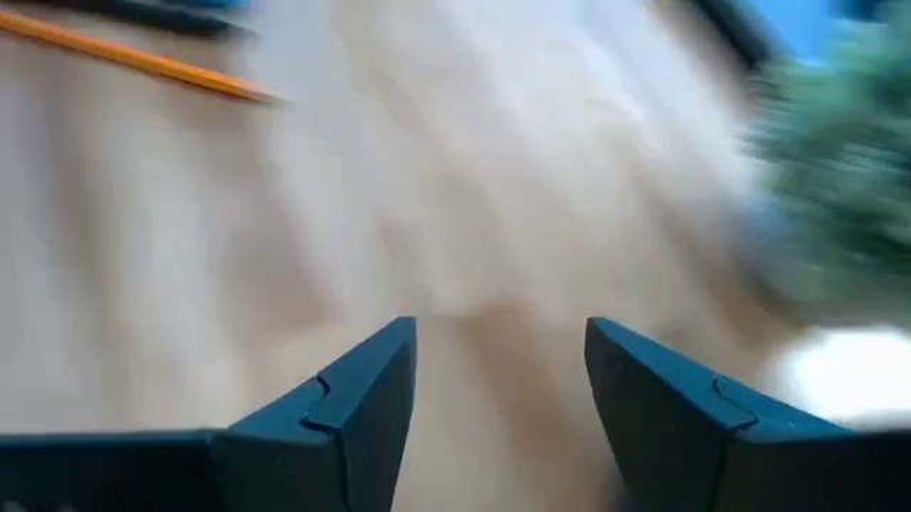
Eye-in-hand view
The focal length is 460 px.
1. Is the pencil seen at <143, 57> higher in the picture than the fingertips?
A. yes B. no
A
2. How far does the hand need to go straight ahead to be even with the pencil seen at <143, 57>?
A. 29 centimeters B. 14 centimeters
B
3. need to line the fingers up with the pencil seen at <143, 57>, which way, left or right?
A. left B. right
A
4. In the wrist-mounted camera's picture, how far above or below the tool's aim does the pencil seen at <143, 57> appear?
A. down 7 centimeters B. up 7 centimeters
B
